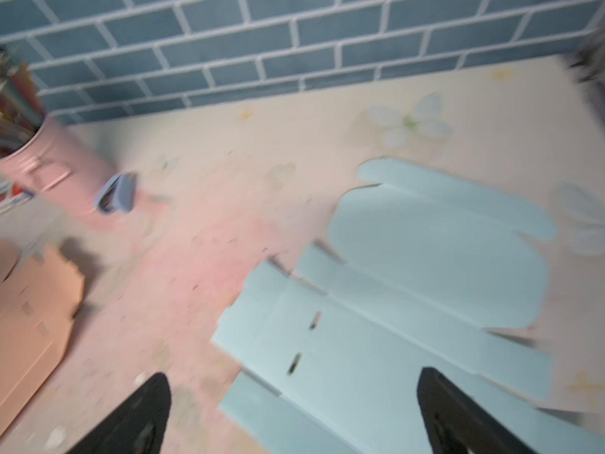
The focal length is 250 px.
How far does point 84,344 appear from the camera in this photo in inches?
11.60

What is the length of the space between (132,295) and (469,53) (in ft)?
1.908

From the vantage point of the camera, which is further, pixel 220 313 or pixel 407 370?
pixel 220 313

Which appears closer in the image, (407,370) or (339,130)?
(407,370)

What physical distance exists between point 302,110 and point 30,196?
0.476 meters

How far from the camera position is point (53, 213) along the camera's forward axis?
1.297ft

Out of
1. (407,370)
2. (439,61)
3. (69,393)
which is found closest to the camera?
(407,370)

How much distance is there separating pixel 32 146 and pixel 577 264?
1.976 feet

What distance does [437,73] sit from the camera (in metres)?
0.406

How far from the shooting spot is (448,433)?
7.6cm

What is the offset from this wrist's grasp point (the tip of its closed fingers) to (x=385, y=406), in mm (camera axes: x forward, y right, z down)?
(135, 79, 96)

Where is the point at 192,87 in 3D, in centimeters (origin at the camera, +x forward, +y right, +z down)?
(45.8, -19.7, -23.1)

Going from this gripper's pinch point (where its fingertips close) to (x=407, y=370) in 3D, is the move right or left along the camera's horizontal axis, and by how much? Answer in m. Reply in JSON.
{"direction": "right", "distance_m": 0.103}

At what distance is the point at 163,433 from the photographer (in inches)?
3.30

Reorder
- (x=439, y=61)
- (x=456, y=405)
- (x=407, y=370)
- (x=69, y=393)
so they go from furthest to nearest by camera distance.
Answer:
1. (x=439, y=61)
2. (x=69, y=393)
3. (x=407, y=370)
4. (x=456, y=405)

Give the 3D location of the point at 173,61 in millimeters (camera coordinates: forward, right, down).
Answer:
(420, -211, -252)

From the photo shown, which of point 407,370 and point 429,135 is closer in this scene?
point 407,370

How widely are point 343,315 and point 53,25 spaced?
22.08 inches

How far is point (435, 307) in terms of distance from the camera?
0.861 ft

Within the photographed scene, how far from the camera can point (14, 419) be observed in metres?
0.267

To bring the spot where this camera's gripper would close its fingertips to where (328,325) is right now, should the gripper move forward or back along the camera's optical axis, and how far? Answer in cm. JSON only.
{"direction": "forward", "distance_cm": 17.4}

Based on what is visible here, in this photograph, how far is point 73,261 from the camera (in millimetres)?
350

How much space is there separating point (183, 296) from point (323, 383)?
189 millimetres

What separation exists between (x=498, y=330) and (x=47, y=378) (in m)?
0.494

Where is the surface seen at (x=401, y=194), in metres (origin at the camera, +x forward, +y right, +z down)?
(0.322, 0.121, -0.036)

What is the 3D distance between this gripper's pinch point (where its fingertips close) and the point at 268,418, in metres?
0.170

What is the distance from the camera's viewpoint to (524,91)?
36.8cm
